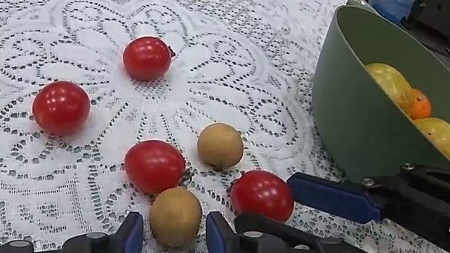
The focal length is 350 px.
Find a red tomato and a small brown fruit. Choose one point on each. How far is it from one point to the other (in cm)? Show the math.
Red tomato: pixel (60, 104), depth ≈ 17.6 cm
Small brown fruit: pixel (219, 142), depth ≈ 19.5 cm
Difference in the image plane ≈ 8.7 cm
Depth difference = 19.5 - 17.6 = 1.9 cm
Straight-line distance = √(difference in the image plane² + depth difference²) = √(8.7² + 1.9²) = 8.9 cm
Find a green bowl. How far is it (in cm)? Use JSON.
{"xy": [368, 134], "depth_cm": 19.0}
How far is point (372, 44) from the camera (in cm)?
28.7
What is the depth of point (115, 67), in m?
0.237
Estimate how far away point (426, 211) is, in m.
0.125
